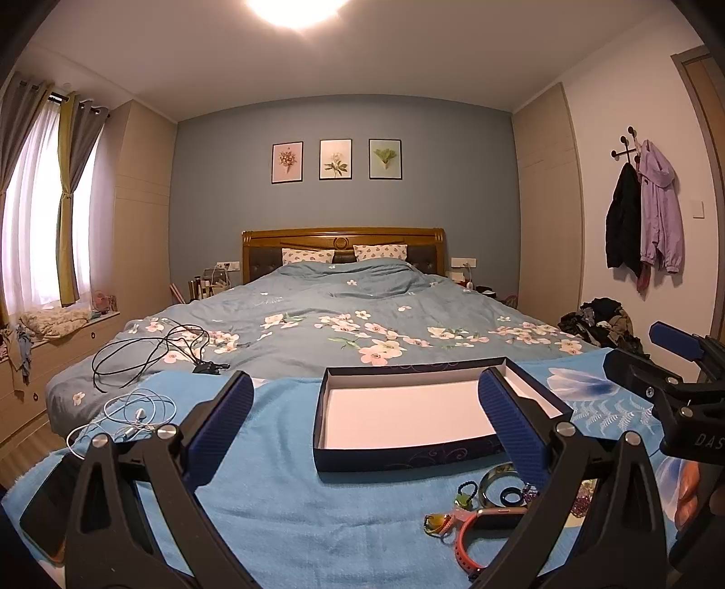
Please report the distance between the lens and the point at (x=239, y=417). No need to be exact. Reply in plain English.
The point at (x=239, y=417) is at a depth of 0.1 meters.
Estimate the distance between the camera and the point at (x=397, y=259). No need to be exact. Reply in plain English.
From where the picture was taken, the point at (x=397, y=259) is about 2.2 meters away.
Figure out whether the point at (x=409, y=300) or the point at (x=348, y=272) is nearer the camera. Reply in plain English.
Between the point at (x=348, y=272) and the point at (x=409, y=300), the lens is nearest to the point at (x=409, y=300).
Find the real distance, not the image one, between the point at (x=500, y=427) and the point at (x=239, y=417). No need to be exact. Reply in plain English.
The vector from the point at (x=500, y=427) to the point at (x=239, y=417) has a length of 0.1 meters.
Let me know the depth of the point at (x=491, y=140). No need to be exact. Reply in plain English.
Relative to the camera, the point at (x=491, y=140) sits at a depth of 2.3 meters.
